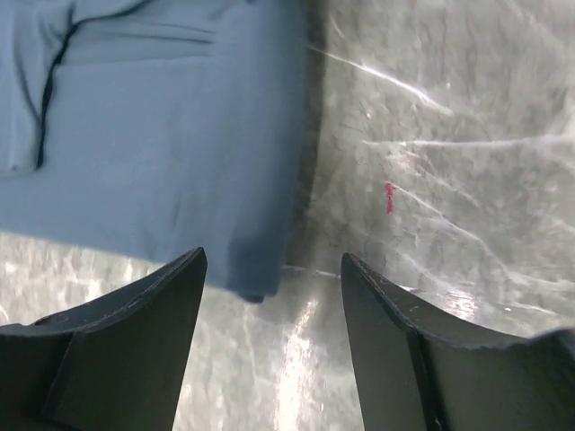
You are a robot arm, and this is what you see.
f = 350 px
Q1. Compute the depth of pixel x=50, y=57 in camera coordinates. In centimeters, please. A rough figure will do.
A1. Approximately 24 cm.

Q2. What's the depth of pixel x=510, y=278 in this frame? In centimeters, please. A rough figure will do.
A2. 18 cm from the camera.

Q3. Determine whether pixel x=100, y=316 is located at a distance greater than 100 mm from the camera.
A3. Nope.

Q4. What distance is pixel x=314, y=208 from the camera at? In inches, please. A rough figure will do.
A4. About 8 in from the camera.

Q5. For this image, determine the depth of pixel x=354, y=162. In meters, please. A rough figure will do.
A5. Pixel x=354, y=162 sits about 0.20 m away.

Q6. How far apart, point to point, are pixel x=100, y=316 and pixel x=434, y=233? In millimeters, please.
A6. That's roughly 162 mm.

